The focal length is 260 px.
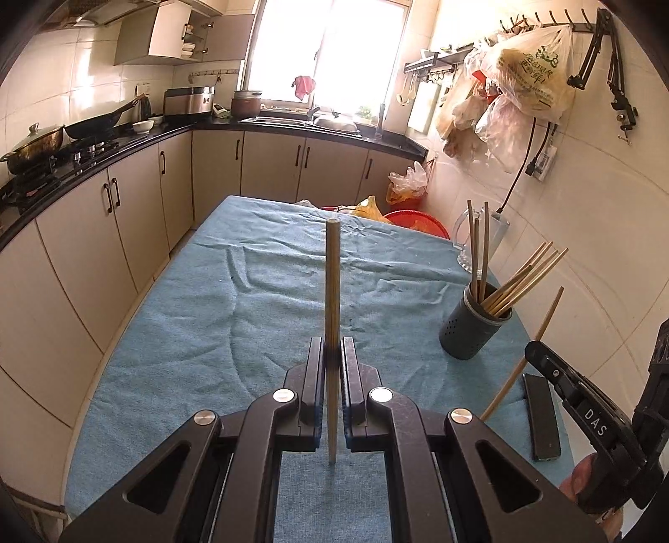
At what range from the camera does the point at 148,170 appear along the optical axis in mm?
920

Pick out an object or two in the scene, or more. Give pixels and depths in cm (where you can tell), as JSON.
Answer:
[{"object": "wall rack", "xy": [443, 61]}, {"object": "black countertop", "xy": [176, 132], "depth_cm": 104.7}, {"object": "bright window", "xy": [326, 50]}, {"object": "red basin", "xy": [414, 224]}, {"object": "red cloth", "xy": [304, 86], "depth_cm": 136.3}]

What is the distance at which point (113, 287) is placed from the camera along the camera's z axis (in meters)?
0.836

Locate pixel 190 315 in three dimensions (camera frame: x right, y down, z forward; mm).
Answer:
(-191, 51, 308)

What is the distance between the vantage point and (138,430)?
0.569ft

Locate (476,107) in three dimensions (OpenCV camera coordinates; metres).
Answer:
(0.566, -0.668, 0.724)

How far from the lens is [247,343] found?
0.299 meters

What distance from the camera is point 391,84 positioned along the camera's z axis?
4.794 ft

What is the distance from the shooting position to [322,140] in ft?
4.307

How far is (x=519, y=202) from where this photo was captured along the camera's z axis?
60.9 centimetres

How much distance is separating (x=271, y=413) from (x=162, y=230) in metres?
1.518

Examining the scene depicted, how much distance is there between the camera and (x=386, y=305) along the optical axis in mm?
410

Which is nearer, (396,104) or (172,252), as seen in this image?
(172,252)

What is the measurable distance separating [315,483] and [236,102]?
1.979m

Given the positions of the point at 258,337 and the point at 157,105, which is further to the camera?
the point at 157,105

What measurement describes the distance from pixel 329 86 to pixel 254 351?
2.003 meters

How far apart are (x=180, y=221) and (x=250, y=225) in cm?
125.2

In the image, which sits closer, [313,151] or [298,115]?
[313,151]
